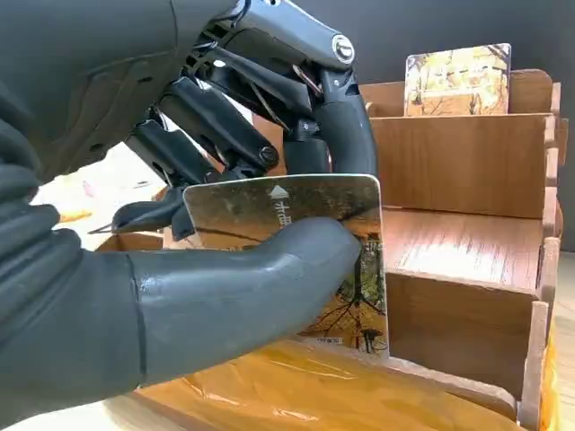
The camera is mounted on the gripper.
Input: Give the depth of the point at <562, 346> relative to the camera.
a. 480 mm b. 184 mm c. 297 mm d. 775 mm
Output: b.
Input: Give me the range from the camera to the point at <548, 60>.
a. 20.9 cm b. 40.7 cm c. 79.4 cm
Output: a.
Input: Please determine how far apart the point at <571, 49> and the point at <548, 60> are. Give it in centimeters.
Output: 1.2 cm.
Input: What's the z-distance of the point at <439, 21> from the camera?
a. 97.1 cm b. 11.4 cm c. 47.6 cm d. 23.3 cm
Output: d.
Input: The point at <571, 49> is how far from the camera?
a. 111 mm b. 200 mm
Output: b.
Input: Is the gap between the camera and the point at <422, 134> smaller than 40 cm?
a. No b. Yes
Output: b.
